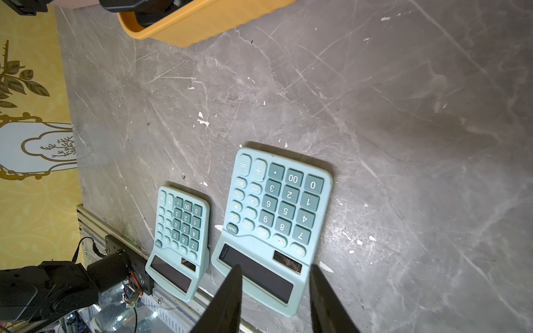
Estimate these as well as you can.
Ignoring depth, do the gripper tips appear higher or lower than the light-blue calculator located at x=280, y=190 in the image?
The gripper tips are lower in the image.
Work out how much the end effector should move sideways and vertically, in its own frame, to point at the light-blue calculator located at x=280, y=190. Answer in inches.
Go 0.3 inches right and 1.0 inches down.
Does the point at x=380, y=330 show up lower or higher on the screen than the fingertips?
In the 2D image, the point at x=380, y=330 appears lower than the fingertips.
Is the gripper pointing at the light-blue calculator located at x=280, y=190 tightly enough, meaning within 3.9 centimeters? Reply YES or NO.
YES.
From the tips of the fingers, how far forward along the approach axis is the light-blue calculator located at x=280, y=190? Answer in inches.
4.4 inches ahead.
